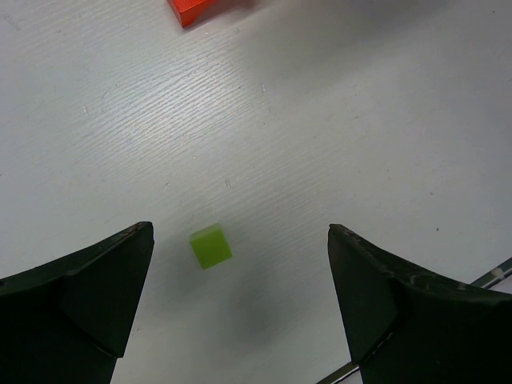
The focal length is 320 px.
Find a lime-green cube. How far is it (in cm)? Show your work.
Location: (209, 243)
Opposite edges: (195, 253), (225, 239)
Size in the image = √((225 − 195)² + (253 − 239)²) = 33 px
True size ≈ 2.6 cm
Depth = focal length × true size ÷ size in the image = 320 × 2.6 ÷ 33 = 25.2 cm
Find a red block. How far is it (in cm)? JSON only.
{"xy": [189, 16], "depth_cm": 23.1}
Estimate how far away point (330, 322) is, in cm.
28.5
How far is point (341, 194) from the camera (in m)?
0.274
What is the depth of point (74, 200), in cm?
24.2
